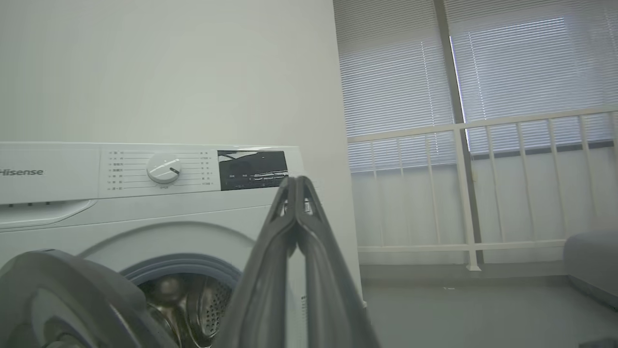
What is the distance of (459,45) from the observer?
1540 millimetres

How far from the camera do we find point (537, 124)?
1.424 metres

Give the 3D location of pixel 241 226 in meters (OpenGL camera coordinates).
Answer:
(-0.132, -0.117, -0.473)

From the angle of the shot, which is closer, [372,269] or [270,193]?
[270,193]

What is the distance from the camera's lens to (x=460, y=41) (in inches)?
60.40

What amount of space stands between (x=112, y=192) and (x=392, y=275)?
71.10 inches

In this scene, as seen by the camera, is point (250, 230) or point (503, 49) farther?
point (503, 49)

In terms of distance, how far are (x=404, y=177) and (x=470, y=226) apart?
544mm

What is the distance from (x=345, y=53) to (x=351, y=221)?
1226mm

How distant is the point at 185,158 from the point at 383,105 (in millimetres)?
1539

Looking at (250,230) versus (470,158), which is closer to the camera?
(250,230)

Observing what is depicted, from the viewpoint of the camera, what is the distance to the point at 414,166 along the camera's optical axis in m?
1.740

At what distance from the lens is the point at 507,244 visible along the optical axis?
1517 millimetres

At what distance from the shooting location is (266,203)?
504 mm

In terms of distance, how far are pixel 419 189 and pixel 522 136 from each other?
715 millimetres

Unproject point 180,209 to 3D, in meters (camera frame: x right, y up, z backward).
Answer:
(-0.230, -0.075, -0.427)

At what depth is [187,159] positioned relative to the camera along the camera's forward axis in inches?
17.98

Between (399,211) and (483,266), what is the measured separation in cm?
66.9

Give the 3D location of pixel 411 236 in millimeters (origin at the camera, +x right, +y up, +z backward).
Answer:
(795, -521, -1793)

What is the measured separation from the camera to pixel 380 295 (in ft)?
4.792

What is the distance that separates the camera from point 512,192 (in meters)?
1.514
